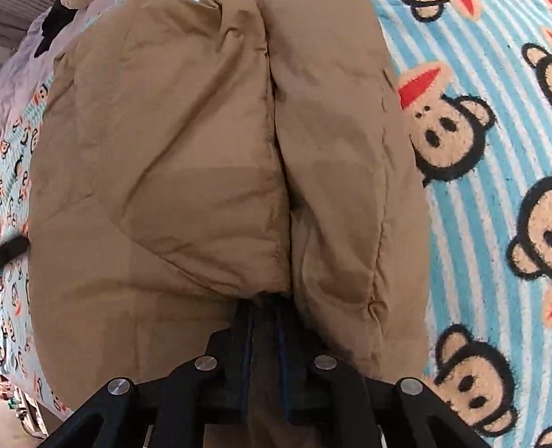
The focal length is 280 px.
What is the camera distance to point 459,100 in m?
0.132

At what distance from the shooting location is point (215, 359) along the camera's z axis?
0.077m

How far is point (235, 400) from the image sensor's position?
65 millimetres

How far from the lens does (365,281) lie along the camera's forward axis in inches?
3.60

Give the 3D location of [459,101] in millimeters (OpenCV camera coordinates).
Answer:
(110, -74, 132)

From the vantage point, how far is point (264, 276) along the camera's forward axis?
11.2 cm

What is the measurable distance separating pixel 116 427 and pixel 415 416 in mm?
77

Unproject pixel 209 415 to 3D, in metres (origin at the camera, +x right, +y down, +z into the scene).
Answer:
(-0.018, 0.053, 0.063)

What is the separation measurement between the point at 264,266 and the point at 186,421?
6.9cm

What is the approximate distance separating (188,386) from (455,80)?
20.2 centimetres

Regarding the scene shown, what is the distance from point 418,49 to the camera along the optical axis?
0.143 metres

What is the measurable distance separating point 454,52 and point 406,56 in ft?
0.115

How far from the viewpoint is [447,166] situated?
13.3 centimetres

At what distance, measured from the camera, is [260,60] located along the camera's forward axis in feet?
0.413

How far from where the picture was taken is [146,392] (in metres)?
0.066

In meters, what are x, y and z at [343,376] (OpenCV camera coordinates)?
(0.020, 0.043, 0.071)

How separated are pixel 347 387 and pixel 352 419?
1.2 centimetres
